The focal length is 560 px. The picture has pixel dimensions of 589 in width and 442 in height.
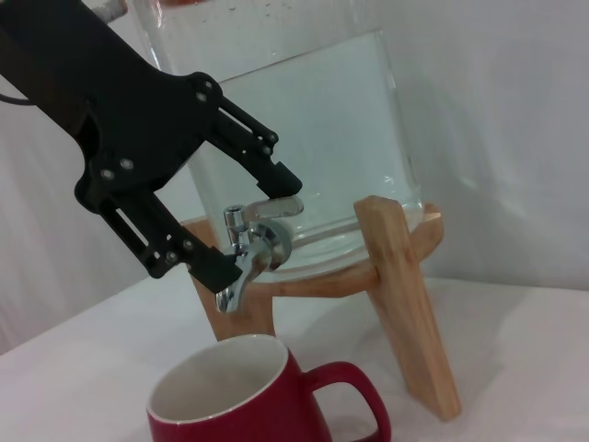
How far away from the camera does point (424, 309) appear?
0.32 meters

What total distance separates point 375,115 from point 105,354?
43.8cm

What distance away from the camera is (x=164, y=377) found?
31.4 centimetres

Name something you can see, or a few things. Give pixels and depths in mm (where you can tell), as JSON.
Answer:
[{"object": "flat lever", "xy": [276, 209], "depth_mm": 298}, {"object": "clear water jar", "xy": [304, 120]}, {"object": "wooden stand", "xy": [409, 304], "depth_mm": 323}]

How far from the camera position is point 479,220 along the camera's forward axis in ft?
1.58

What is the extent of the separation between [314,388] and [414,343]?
73 millimetres

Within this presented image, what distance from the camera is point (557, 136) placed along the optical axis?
0.41 metres

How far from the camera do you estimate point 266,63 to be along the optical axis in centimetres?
32.6

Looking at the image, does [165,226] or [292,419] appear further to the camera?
[292,419]

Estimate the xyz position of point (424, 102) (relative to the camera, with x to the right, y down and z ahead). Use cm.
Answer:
(10.4, -10.2, 47.1)

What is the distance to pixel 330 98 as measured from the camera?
335mm

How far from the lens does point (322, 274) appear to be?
0.35 metres

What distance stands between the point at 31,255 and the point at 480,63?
1160 millimetres

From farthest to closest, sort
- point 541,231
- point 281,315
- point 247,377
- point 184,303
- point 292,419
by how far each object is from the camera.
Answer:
1. point 184,303
2. point 281,315
3. point 541,231
4. point 247,377
5. point 292,419

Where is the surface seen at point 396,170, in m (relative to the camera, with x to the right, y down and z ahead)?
(0.060, -0.034, 0.354)

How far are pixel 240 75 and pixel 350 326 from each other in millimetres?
262

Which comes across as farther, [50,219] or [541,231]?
[50,219]

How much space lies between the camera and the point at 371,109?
343 millimetres
